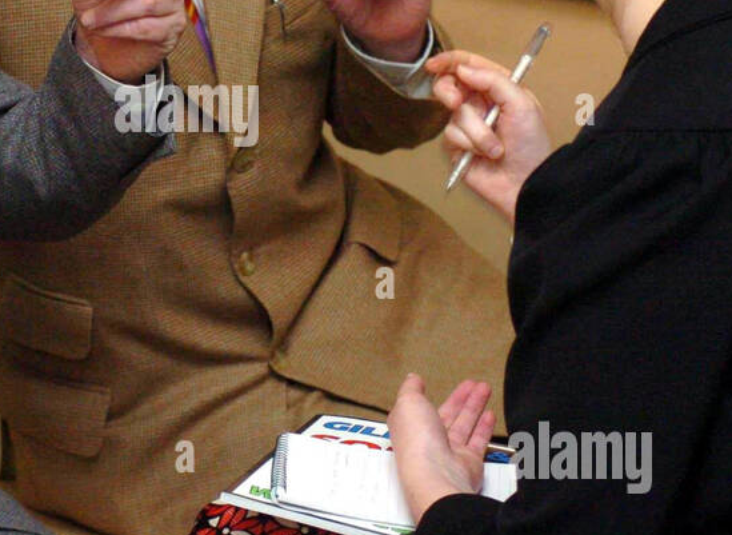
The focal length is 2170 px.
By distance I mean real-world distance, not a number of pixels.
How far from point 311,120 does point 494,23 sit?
13.1 ft

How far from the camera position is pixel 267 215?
9.62ft

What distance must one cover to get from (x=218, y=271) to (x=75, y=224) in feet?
1.32

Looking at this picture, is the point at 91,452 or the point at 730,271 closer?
the point at 730,271

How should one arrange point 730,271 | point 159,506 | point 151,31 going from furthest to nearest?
1. point 159,506
2. point 151,31
3. point 730,271

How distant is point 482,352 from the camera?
3087mm

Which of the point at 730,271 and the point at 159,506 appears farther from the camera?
the point at 159,506

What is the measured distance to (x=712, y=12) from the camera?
1935 millimetres

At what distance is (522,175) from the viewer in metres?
2.28

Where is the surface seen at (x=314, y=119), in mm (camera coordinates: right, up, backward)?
(-72, 206, -3026)

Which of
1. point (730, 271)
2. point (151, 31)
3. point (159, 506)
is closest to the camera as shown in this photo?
point (730, 271)

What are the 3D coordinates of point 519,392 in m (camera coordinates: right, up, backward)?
(0.13, -0.11, -1.87)

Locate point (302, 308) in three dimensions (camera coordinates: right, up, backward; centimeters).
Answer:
(-9, -6, -299)

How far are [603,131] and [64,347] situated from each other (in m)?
1.21

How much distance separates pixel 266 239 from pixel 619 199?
1204 millimetres

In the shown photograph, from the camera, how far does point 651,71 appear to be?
1912 millimetres

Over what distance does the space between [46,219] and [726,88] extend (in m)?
0.94

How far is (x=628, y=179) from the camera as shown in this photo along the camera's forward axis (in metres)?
1.80

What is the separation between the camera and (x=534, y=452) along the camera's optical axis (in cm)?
185

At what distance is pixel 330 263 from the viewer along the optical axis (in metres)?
3.06

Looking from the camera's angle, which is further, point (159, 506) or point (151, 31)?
point (159, 506)

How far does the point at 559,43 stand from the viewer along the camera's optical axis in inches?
269

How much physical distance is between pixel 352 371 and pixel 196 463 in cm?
25
